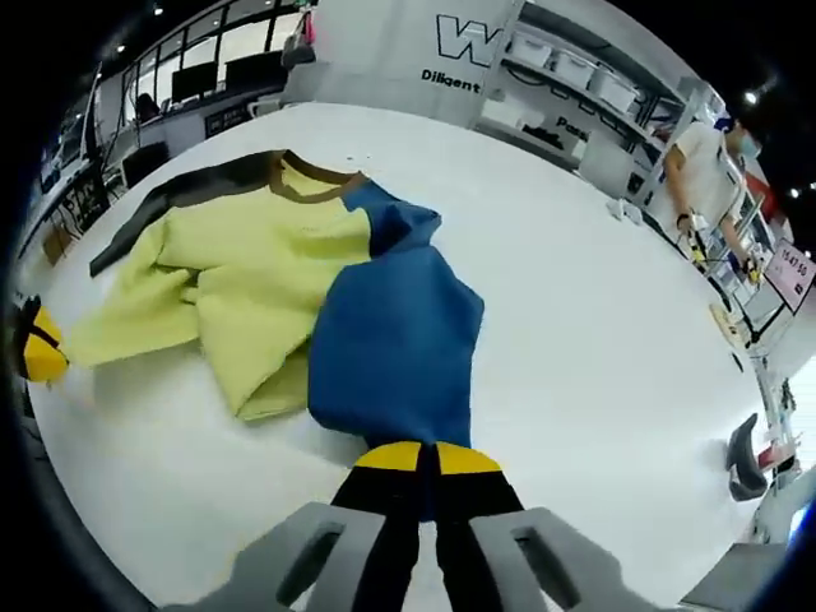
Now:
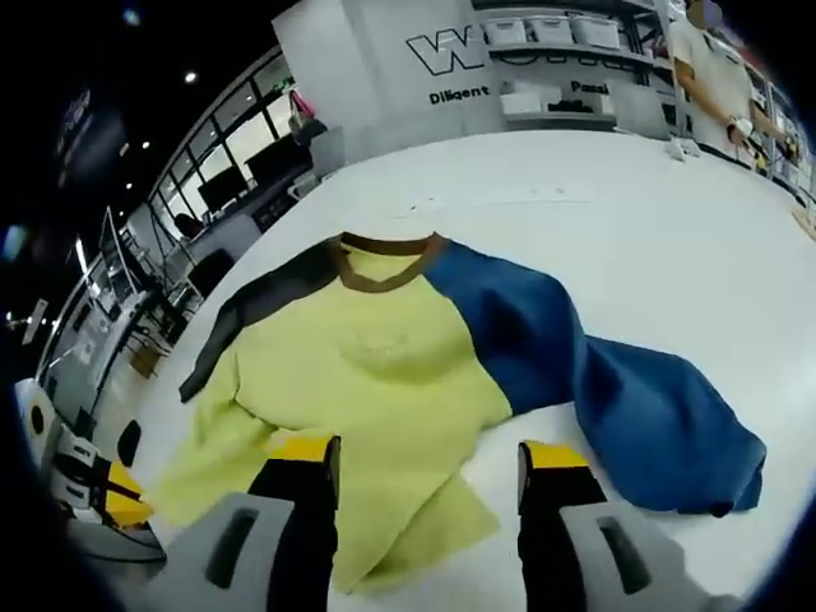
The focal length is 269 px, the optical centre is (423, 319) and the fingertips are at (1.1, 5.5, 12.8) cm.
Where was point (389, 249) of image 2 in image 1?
[318, 174]
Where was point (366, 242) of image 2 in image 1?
[301, 164]
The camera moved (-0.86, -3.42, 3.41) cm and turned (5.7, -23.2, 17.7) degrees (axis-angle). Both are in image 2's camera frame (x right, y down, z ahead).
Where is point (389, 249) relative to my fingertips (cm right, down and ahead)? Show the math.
Same point in image 1: (318, 174)
Lens distortion: too large to triangulate
Depth ≈ 30.8 cm
Right of the camera ≈ -4.0 cm
Down from the camera ≈ -8.3 cm
Offset = (right, down, depth) - fingertips = (-4.0, -8.3, 30.8) - (1.1, 5.5, 12.8) = (-5.1, -13.8, 18.0) cm
Is that point where the fingertips would close? no
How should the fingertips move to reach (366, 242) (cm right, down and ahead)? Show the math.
Same point in image 1: (301, 164)
Lens distortion: too large to triangulate
Depth ≈ 31.1 cm
Right of the camera ≈ -6.9 cm
Down from the camera ≈ -9.3 cm
Offset = (right, down, depth) - fingertips = (-6.9, -9.3, 31.1) - (1.1, 5.5, 12.8) = (-8.0, -14.8, 18.3) cm
Is that point where the fingertips would close? no
